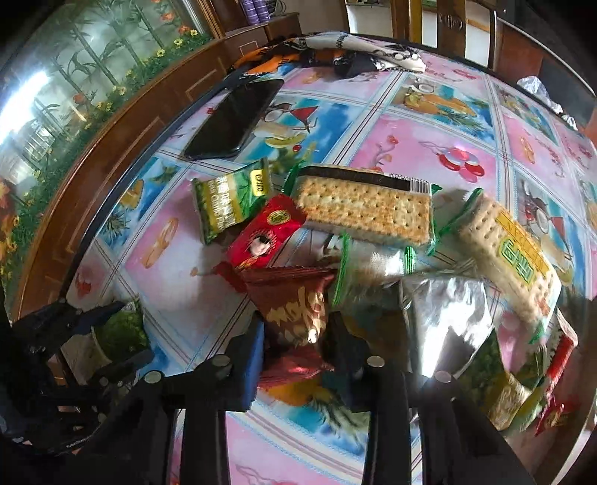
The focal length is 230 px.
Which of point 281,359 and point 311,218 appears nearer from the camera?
point 281,359

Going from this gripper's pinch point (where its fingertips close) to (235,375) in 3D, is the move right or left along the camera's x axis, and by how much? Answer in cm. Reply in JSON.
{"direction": "left", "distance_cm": 2.2}

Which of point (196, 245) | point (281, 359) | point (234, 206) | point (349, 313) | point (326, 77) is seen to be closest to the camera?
point (281, 359)

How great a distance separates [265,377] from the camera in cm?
9.7

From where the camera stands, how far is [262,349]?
9.8 cm

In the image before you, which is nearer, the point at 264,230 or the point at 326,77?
the point at 264,230

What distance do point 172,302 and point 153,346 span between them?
0.135 ft

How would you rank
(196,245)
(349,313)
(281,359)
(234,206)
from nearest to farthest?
1. (281,359)
2. (349,313)
3. (234,206)
4. (196,245)

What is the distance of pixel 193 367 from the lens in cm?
13.4

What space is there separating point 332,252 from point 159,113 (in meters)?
1.057

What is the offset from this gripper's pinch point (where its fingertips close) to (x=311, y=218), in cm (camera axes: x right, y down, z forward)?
(0.9, -6.0, 0.8)

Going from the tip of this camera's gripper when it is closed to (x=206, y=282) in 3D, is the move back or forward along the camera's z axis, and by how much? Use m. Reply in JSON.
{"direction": "forward", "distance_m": 0.028}

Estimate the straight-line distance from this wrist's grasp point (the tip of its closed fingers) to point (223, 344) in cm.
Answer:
5.2

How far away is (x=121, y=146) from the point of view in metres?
0.643

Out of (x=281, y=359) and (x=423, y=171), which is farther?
(x=423, y=171)

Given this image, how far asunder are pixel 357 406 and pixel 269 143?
0.216m

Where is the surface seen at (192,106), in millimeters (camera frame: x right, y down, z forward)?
(-158, -234, 273)

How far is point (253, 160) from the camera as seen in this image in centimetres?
19.6

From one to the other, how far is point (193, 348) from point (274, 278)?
8.5cm

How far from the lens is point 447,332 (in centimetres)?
8.6

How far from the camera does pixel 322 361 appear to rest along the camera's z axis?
0.316 feet

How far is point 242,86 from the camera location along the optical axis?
259 millimetres

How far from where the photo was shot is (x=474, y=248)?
110mm

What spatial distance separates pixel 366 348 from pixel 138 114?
3.520 ft

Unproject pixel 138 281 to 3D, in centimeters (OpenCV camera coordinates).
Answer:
(-14.3, 2.2, 17.4)

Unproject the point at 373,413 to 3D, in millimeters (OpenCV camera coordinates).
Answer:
(24, 48, 55)

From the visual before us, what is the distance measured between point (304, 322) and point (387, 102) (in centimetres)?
24.6
